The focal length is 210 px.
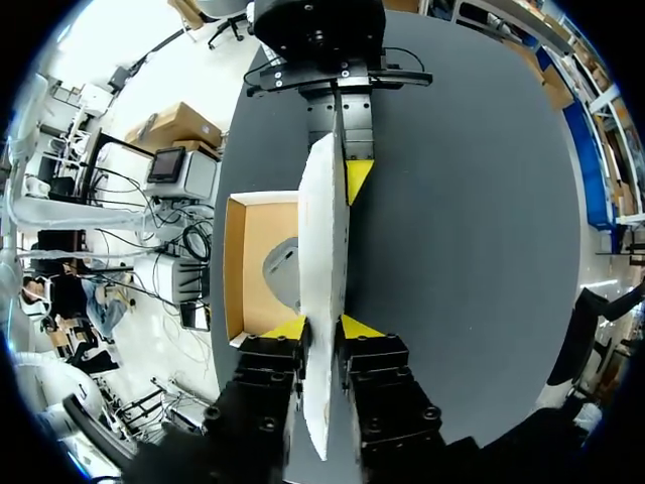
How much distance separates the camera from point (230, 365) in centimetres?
28.2

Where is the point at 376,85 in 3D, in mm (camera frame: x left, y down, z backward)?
(-37, -114, -120)

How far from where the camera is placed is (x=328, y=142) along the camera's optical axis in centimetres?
9.7

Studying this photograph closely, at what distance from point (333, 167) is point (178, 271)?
1083mm

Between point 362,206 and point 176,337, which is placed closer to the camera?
point 362,206

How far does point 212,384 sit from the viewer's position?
113.1 cm

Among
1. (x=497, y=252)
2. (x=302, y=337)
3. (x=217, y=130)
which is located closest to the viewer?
(x=302, y=337)

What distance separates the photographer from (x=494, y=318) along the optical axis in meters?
0.220

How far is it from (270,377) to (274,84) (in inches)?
6.72

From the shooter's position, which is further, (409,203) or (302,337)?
(409,203)

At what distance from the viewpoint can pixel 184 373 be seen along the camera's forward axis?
1181 mm

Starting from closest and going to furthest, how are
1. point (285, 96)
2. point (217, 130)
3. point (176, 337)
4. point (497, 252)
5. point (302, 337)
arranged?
point (302, 337) → point (497, 252) → point (285, 96) → point (217, 130) → point (176, 337)

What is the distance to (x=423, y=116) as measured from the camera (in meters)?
0.245

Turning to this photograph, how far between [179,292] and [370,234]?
1044 mm

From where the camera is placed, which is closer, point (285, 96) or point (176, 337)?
point (285, 96)

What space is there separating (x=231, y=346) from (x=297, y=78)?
0.347 m

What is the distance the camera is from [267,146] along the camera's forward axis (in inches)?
11.00

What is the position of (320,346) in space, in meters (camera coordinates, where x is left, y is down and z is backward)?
(0.002, 0.059, -0.110)

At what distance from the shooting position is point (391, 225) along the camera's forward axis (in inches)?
9.86

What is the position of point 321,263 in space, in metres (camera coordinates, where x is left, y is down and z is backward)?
(0.001, 0.011, -0.106)

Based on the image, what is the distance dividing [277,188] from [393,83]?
0.658 feet

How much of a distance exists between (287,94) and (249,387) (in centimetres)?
36.5

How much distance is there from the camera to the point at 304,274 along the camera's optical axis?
11.0 cm
